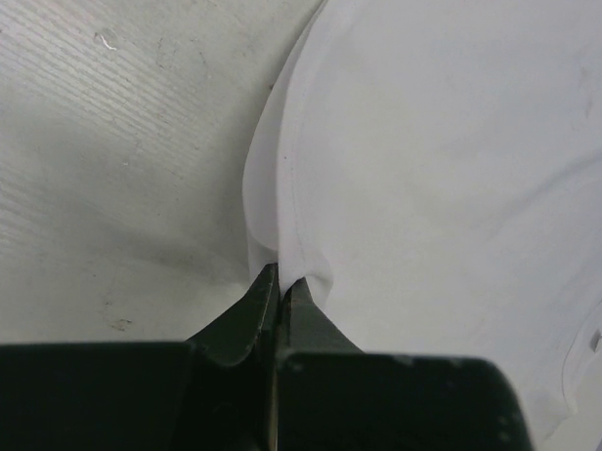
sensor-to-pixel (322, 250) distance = 222 mm.
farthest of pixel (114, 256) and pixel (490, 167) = Pixel (490, 167).
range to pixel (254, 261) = 199 mm.
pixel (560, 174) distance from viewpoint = 342 mm.
